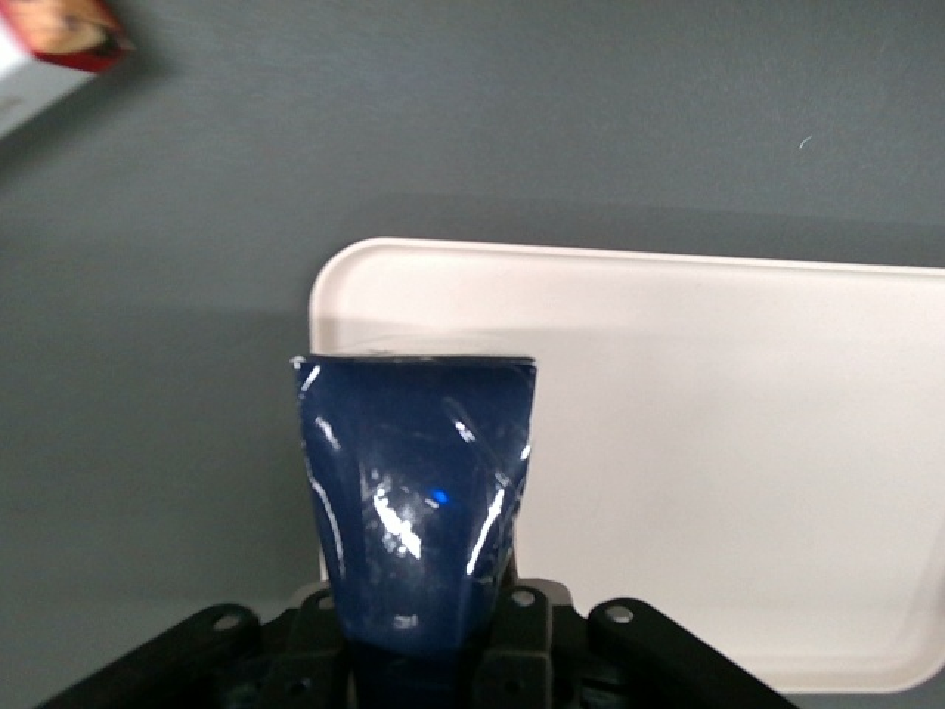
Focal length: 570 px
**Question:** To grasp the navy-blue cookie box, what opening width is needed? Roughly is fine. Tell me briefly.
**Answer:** Width-wise, the navy-blue cookie box comes in at 4 cm.

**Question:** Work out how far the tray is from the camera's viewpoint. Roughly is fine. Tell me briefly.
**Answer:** Seen from the camera, the tray lies at a depth of 27 cm.

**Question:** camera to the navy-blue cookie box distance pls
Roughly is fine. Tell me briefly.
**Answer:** The distance between the lens and the navy-blue cookie box is 10 cm.

